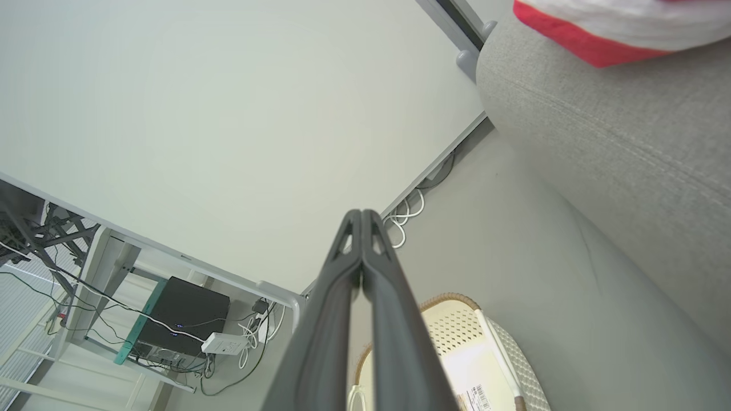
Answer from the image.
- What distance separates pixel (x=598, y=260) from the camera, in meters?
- The camera is 0.436 m from pixel (x=598, y=260).
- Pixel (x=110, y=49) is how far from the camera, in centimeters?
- It's about 55.8 cm away.
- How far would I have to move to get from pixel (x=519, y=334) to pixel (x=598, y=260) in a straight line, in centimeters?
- Close to 17.9 cm.
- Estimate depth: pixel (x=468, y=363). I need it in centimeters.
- 50.4 cm from the camera.
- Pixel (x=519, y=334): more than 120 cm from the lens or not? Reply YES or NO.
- NO
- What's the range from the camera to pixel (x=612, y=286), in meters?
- 0.405 m.
